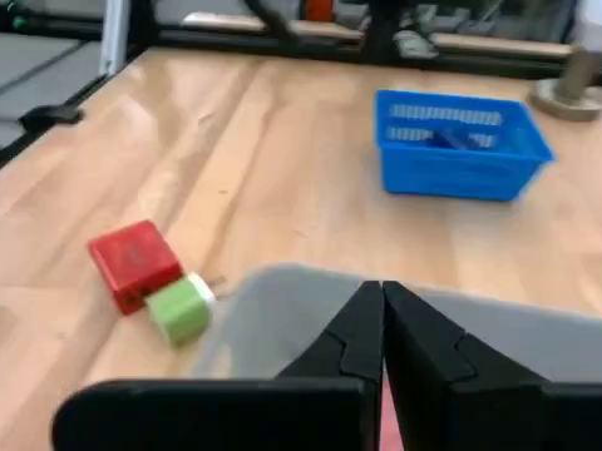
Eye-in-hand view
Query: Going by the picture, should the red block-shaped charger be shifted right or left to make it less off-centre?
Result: right
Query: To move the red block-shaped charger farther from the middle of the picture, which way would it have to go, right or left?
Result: left
